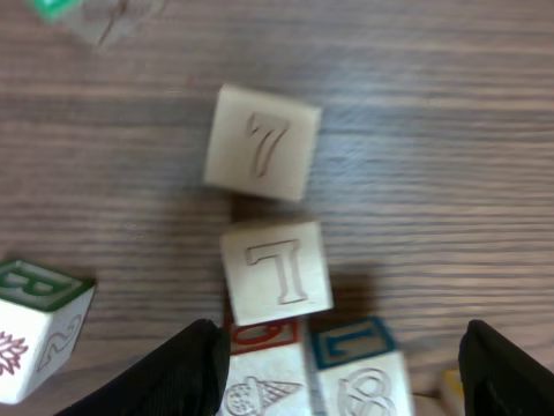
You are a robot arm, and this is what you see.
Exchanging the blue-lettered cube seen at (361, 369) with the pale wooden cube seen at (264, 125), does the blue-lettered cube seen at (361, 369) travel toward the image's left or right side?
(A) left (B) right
A
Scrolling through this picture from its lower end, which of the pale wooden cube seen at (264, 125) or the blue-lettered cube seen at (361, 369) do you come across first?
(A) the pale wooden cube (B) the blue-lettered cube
B
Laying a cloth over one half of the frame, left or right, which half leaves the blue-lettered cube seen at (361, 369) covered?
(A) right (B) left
A
